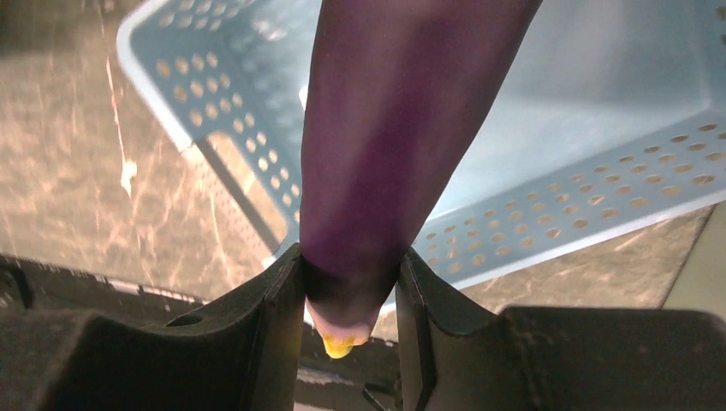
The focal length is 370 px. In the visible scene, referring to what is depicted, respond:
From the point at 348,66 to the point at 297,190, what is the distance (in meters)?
0.200

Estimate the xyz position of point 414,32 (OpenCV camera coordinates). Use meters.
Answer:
(0.009, -0.034, 0.073)

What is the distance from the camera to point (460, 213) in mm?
277

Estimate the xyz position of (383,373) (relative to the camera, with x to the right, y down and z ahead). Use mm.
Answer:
(13, 170, 371)

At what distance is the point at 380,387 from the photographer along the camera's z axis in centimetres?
37.7

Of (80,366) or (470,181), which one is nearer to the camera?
(80,366)

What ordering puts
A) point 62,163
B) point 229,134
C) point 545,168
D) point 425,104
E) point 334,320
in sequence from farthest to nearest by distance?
point 62,163, point 545,168, point 229,134, point 334,320, point 425,104

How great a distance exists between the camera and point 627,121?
0.788 feet

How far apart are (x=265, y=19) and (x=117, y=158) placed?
0.182m

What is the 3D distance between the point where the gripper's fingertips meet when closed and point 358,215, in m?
0.047

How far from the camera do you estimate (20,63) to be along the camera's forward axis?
0.292 metres

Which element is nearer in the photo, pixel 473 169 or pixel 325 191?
pixel 325 191

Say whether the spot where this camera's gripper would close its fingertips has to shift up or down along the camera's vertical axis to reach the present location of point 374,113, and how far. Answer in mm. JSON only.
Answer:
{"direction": "up", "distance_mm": 39}

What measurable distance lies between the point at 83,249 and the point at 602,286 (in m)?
0.478

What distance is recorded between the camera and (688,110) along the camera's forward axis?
0.231 m

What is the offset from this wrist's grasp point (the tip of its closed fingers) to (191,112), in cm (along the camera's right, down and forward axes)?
(-9.5, -7.0, 5.9)

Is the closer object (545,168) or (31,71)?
(545,168)

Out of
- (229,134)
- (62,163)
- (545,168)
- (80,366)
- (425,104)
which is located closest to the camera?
(80,366)

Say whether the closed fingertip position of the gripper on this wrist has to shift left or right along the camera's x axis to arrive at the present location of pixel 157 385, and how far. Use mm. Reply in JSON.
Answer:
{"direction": "left", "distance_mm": 20}

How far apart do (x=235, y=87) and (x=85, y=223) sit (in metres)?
0.228

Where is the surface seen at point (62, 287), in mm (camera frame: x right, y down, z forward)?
(-329, 89, 393)

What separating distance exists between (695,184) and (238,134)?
0.256 meters

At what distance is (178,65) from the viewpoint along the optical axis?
0.692ft

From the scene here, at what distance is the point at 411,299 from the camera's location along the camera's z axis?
0.292 ft

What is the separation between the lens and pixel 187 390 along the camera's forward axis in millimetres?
51

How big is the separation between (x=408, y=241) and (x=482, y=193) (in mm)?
172

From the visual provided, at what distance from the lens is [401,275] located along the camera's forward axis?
11.2 centimetres
